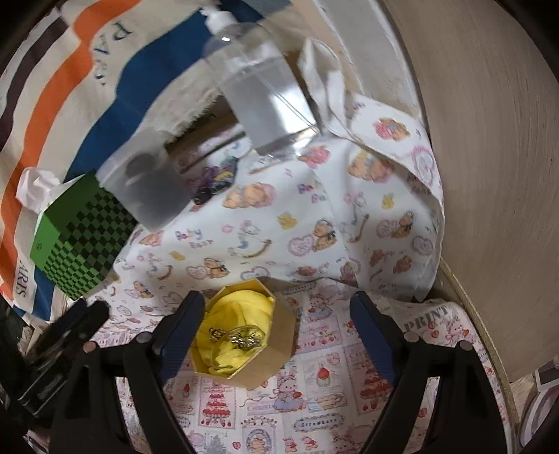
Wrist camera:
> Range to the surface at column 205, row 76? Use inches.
~6.9 inches
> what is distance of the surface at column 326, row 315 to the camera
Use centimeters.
~22.0 centimeters
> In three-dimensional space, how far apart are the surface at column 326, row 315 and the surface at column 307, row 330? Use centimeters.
~2.7 centimeters
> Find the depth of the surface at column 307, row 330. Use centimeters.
~21.4 centimeters
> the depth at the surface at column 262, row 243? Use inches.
~8.4 inches
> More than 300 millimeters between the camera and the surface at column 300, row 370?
no
